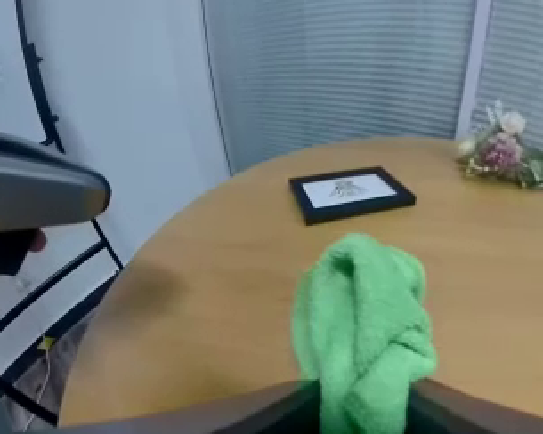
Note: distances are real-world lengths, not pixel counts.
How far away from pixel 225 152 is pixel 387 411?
142.9 centimetres

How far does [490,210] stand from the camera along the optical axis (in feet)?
0.952

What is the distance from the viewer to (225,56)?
1.126 meters

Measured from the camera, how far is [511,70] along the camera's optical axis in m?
0.443

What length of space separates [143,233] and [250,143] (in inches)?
31.82

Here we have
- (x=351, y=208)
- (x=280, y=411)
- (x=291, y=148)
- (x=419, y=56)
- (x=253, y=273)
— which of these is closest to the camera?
(x=280, y=411)

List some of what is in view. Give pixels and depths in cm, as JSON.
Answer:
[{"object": "cloth", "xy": [358, 324], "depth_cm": 8.8}]

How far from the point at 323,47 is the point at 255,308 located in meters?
0.856

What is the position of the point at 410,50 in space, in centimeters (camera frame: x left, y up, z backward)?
(-33.9, 46.8, -61.1)

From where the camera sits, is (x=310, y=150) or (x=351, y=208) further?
(x=310, y=150)

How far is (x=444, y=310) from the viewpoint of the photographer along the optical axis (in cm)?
18.2

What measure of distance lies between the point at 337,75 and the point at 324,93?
2.99 inches

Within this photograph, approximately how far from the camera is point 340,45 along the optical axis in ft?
2.462

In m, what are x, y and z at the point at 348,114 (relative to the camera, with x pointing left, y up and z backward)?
(-0.232, 0.340, -0.837)

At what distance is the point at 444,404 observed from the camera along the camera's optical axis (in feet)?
0.189

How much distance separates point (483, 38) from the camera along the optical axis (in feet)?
1.498

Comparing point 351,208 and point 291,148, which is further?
point 291,148

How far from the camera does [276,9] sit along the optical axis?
2.795 ft
